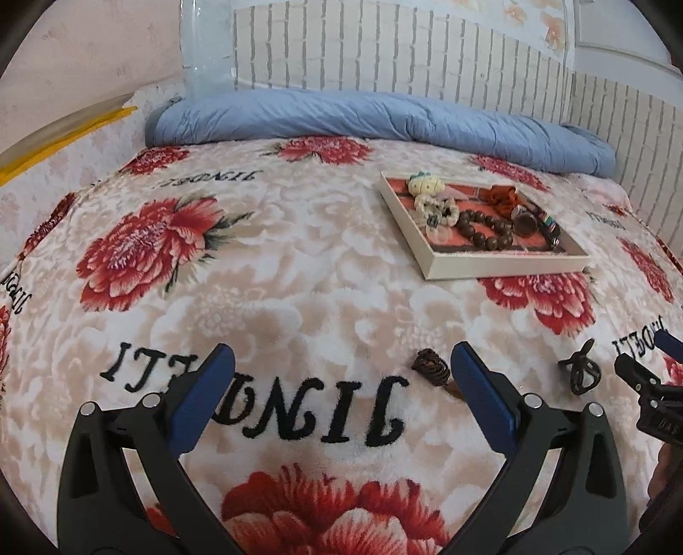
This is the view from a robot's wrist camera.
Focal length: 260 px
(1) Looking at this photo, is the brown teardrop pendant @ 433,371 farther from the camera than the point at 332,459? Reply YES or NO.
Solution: YES
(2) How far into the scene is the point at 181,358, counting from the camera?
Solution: 0.189 m
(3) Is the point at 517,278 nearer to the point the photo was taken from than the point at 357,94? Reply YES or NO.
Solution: YES
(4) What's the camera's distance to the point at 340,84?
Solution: 0.985 m
